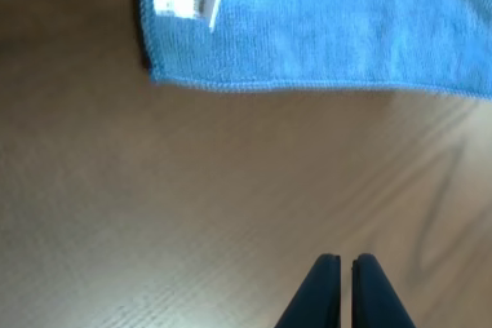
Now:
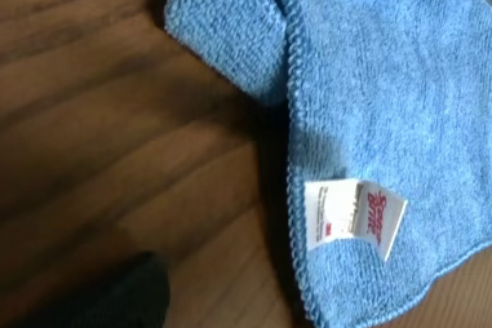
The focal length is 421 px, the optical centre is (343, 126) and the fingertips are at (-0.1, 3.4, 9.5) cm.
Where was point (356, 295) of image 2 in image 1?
[204, 59]
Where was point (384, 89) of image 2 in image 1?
out of view
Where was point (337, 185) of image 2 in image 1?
out of view
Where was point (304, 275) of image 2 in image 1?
[149, 25]
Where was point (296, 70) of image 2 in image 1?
out of view
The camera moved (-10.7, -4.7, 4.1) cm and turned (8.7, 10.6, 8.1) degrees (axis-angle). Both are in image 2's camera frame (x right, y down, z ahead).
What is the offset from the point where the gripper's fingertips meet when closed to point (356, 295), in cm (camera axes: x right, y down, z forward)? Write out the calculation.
Match in image 1: (204, 59)
Lens distortion: small
Without the rotation = (204, 59) rotated by (-8.7, -10.6, -8.1) degrees = (109, 148)
Parallax in x = 109 - 356 = -247 px
Pixels from centre = 109 - 343 = -234 px
Depth = (focal length × move right - pixels from centre × move ahead) / parallax = (421 × (-10.7) - (-234) × 4.1) / (-247) = (-4504.7 - (-959.4)) / (-247) = -3545.3 / (-247) = 14.4 cm
Right of the camera = (x - centre x) × depth / focal length = (356 - 343) × 14.4 / 421 = 0.4 cm
Down from the camera = (y - centre y) × depth / focal length = (295 - 126) × 14.4 / 421 = 5.8 cm
From the fingertips = (right, down, depth) - fingertips = (0.4, 5.8, 14.4) - (-0.1, 3.4, 9.5) = (0.5, 2.4, 4.9) cm
Between the fingers? no
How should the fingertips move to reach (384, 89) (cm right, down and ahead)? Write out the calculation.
Match in image 1: out of view, so can't triangulate
Depth by eye ≈ 16.8 cm
Right of the camera = (x - centre x) × depth / focal length = (384 - 343) × 16.8 / 421 = 1.6 cm
Down from the camera = (y - centre y) × depth / focal length = (89 - 126) × 16.8 / 421 = -1.5 cm
From the fingertips = (right, down, depth) - fingertips = (1.6, -1.5, 16.8) - (-0.1, 3.4, 9.5) = (1.7, -4.9, 7.3) cm
Between the fingers? no
